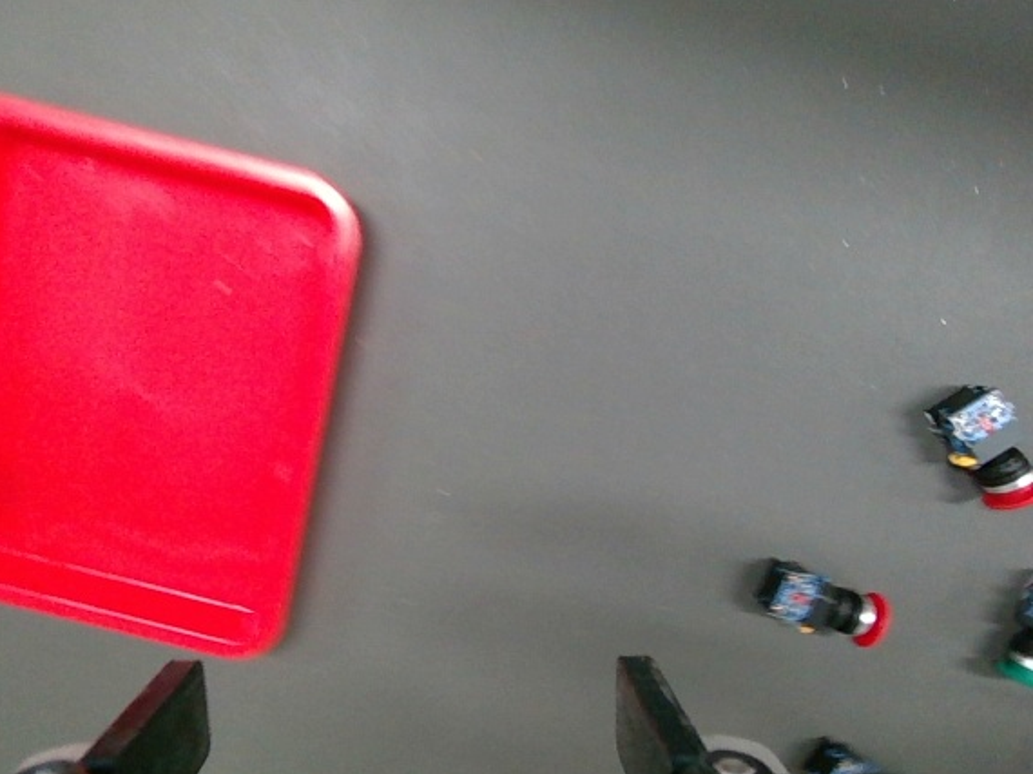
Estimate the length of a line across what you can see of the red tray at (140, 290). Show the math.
Actual size ≈ 33.1 cm
Edges: (66, 615), (161, 136)
Size in pixels = √((161 - 66)² + (615 - 136)²) = 488 px
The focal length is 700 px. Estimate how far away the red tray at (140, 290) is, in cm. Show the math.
Depth = focal length · actual size / size in pixels = 700 · 33.1 / 488 = 47.5 cm
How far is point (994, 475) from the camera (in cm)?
44.5
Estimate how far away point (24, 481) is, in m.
0.499
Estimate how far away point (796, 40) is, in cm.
42.7
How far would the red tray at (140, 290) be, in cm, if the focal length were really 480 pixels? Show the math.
Depth = focal length · actual size / size in pixels = 480 · 33.1 / 488 = 32.6 cm
